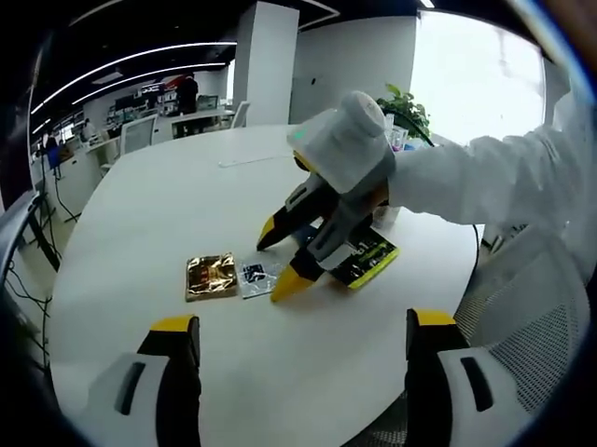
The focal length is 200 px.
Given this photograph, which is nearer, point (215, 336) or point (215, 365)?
point (215, 365)

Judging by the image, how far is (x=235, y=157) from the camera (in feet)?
1.812

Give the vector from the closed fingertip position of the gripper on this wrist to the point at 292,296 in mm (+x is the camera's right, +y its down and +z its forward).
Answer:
(-8, 30, 84)

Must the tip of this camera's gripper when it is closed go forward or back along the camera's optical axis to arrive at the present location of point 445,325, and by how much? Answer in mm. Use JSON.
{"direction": "back", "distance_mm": 54}

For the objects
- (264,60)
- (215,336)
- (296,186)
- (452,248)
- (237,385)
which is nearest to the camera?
(237,385)

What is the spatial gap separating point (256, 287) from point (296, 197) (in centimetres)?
11.3

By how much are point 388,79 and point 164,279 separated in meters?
2.972

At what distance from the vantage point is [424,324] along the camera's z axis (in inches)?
3.04

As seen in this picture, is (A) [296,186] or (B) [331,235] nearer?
(B) [331,235]

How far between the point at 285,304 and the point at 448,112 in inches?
102.59

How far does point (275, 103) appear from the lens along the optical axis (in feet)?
8.833

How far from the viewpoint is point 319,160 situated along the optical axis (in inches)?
5.47

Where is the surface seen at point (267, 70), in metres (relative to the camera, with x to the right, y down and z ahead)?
(-0.519, -2.274, 2.253)

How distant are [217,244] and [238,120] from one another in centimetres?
188.9

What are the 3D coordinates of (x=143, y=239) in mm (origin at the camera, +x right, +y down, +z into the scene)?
(-258, 26, 244)

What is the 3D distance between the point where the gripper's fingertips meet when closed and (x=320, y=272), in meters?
0.064

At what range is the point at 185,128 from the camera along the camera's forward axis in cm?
257.0

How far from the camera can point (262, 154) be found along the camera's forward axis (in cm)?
59.3

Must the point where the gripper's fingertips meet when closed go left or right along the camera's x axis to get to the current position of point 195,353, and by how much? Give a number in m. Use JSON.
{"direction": "left", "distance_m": 0.050}

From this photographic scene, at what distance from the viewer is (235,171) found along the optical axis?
465 mm

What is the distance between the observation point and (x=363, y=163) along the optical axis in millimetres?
137

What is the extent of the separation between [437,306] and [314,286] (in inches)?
6.67

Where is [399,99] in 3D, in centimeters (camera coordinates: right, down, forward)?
(53.0, -67.8, 82.5)

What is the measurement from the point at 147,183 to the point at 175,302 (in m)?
0.395

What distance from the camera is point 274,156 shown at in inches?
22.55

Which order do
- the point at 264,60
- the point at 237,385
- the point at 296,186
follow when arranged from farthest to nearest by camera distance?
the point at 264,60 → the point at 296,186 → the point at 237,385

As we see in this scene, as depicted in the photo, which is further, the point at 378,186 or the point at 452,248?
the point at 452,248
